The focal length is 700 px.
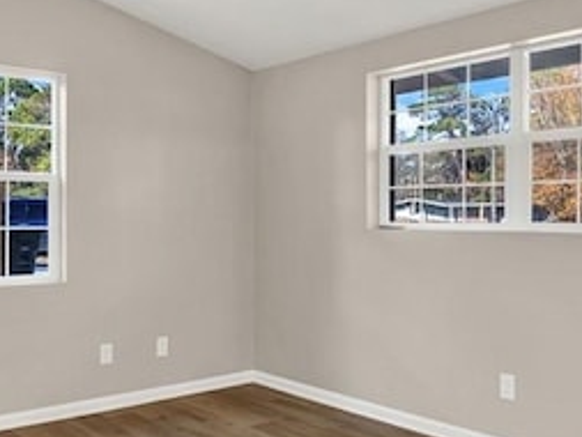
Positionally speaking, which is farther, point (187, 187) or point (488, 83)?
point (187, 187)

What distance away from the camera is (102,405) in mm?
4572

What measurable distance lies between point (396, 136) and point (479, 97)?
26.7 inches

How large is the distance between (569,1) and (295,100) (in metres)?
2.06

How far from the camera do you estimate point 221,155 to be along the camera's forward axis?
17.2ft

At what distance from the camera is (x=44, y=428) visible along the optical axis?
416 centimetres

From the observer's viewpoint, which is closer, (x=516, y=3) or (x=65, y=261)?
(x=516, y=3)

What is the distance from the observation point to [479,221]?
404cm

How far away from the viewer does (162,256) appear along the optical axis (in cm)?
492

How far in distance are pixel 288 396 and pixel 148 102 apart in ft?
7.52

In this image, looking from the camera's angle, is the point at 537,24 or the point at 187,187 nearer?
the point at 537,24

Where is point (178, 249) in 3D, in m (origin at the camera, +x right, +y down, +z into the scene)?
(-0.81, 0.22, 5.00)

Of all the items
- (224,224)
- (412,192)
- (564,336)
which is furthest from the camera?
(224,224)

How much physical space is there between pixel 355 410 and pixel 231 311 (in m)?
1.24

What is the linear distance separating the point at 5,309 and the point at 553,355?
3.11 meters

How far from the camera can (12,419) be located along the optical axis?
165 inches

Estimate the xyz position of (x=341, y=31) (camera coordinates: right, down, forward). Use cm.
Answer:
(31, -119, 446)

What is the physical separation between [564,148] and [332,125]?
5.31 ft

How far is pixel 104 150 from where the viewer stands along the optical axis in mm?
4632

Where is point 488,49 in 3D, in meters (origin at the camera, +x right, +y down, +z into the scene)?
(1.08, -0.93, 3.89)

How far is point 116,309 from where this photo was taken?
4.68 metres

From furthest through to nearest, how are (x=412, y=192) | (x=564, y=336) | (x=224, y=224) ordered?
(x=224, y=224) → (x=412, y=192) → (x=564, y=336)

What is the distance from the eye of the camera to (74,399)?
447cm
